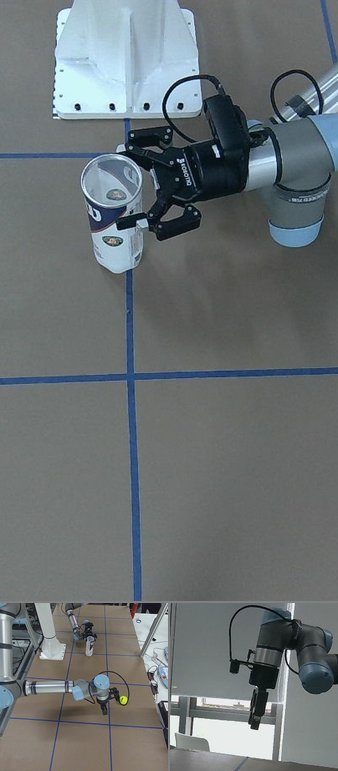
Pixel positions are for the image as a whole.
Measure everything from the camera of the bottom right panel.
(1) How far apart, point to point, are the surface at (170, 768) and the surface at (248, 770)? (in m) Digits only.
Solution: 0.268
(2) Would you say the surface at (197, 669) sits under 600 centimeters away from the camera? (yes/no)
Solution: Yes
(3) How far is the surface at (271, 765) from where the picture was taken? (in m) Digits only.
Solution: 1.182
